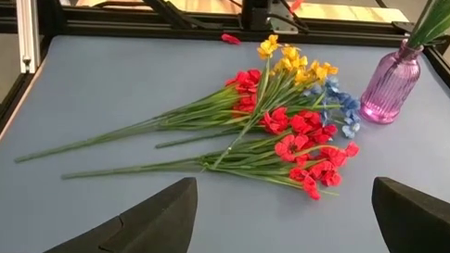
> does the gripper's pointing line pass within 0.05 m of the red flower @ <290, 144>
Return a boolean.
false
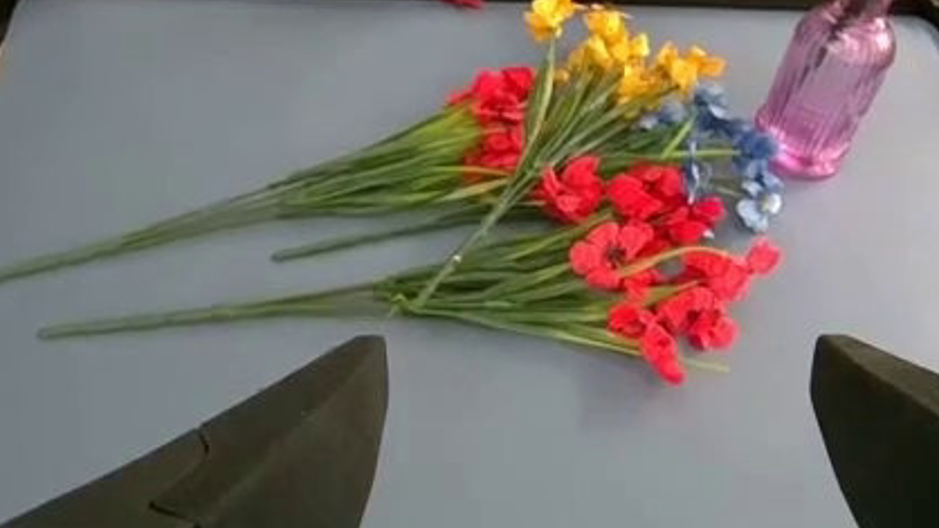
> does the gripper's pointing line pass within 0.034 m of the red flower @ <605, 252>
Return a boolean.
false
